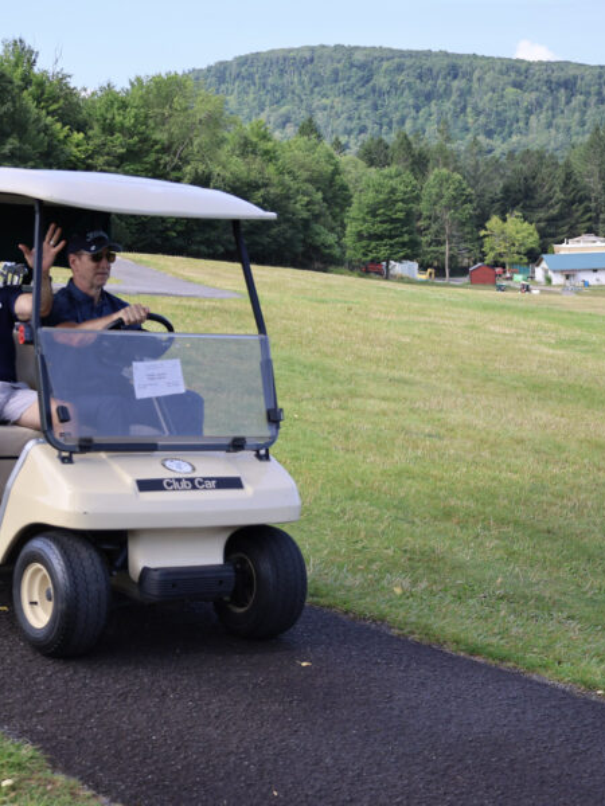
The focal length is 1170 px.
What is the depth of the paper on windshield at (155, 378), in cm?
564.1
